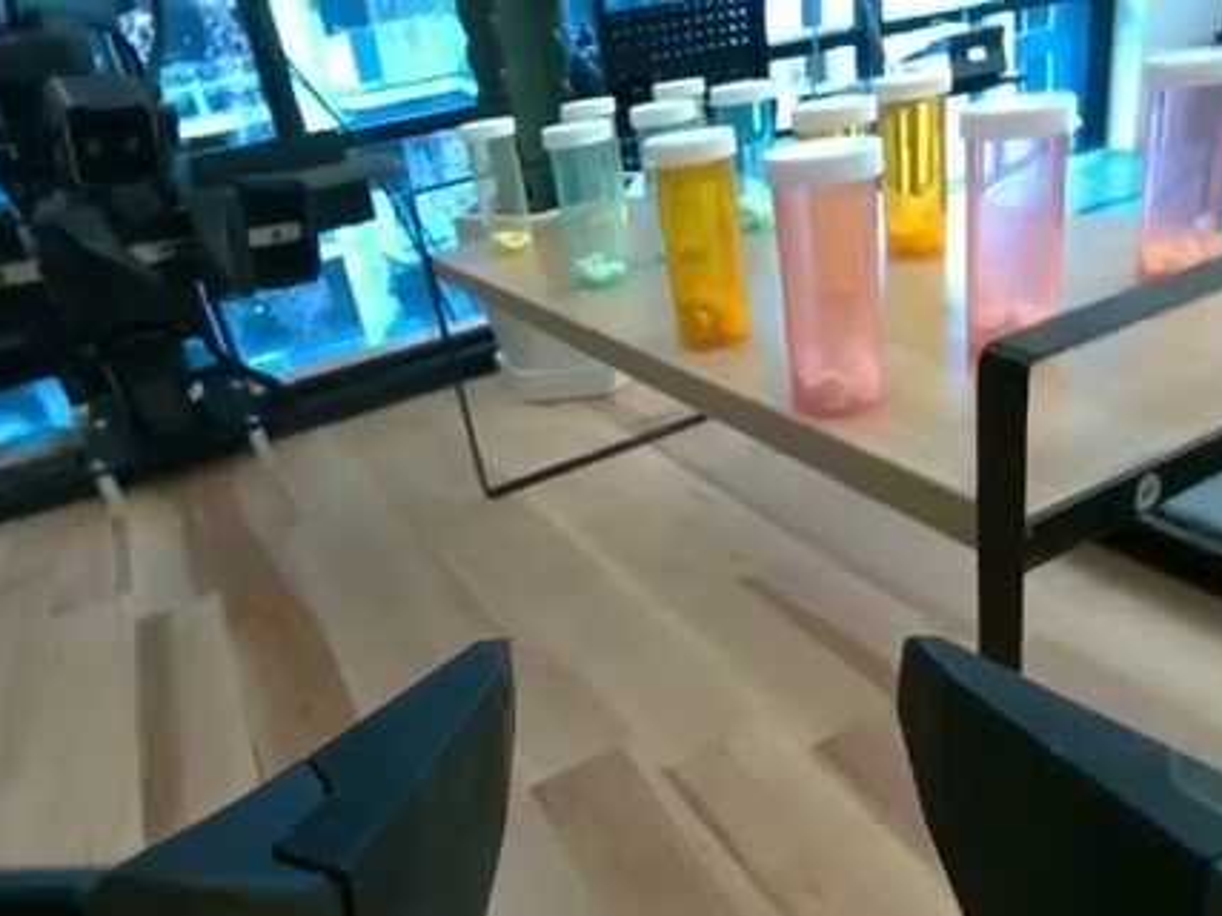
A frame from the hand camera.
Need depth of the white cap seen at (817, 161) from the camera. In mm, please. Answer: 197 mm
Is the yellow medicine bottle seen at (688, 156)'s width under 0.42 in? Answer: no
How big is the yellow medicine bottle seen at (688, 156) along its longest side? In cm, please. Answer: 6.4 cm
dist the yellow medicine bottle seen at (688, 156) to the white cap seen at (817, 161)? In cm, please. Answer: 7.0 cm
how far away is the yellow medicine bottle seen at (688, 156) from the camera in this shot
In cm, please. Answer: 25.8 cm
